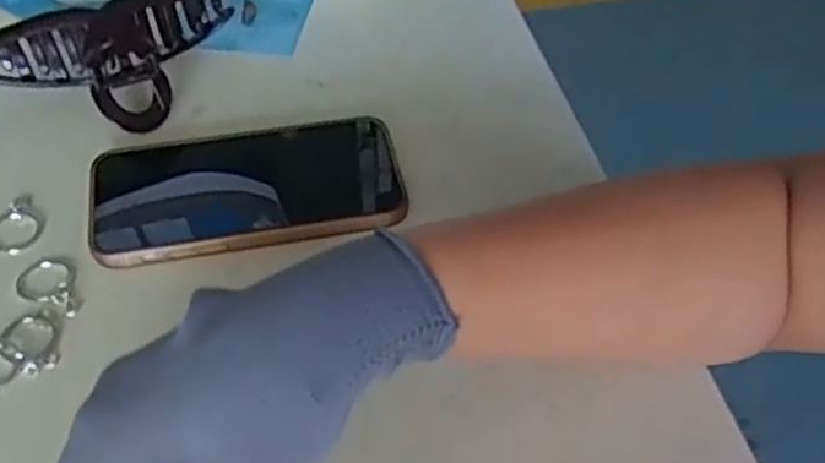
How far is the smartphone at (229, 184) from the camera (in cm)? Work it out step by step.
Opposite edges: (89, 213), (399, 166)
Actual size across the line of sight ~ 15.2 cm
Size in pixels = sqrt((399 - 89)**2 + (213 - 166)**2) = 314 px
Focal length ~ 830 px
Distance = focal length * actual size / size in pixels = 830 * 15.2 / 314 = 40.2 cm
